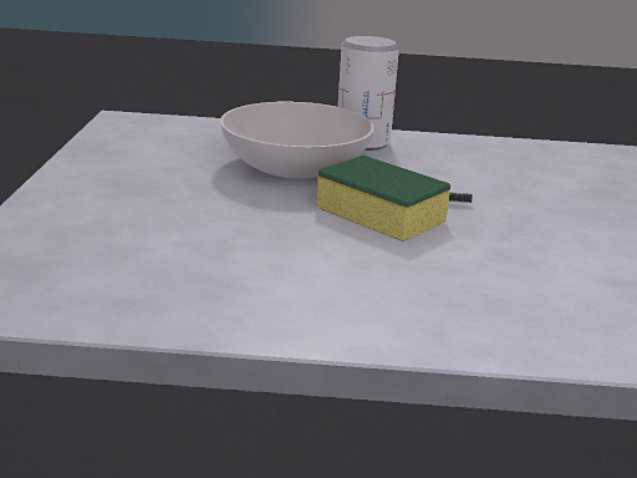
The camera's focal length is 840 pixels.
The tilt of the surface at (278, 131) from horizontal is 47°.
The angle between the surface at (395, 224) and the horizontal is 90°.
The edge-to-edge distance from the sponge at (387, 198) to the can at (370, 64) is 130 mm.
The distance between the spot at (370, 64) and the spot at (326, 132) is 92 mm.
